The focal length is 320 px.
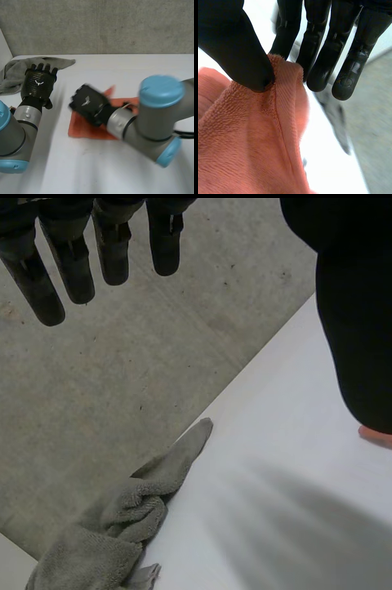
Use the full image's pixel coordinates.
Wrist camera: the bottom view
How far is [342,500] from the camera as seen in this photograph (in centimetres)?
23.3

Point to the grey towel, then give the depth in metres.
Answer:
[117, 526], 0.392 metres

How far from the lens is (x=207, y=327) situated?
2.196 feet

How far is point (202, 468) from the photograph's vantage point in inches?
17.62

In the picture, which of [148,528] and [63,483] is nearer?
[148,528]

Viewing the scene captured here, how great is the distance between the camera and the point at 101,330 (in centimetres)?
61.7

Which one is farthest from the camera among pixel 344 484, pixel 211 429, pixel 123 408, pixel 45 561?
pixel 123 408

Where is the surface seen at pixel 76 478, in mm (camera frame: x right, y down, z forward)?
(-238, 168, 621)

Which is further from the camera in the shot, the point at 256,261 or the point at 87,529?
the point at 256,261

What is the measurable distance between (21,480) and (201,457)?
1.221 feet

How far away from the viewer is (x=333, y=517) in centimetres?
22.8

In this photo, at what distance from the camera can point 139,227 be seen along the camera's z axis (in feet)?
2.05

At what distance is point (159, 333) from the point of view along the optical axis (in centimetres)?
64.5

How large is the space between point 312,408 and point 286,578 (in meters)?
0.19

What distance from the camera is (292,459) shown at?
311 mm

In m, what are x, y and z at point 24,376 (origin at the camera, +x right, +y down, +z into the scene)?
(-0.325, -0.034, 0.587)

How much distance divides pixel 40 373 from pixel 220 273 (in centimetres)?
41.2

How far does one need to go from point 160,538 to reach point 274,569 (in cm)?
18.6
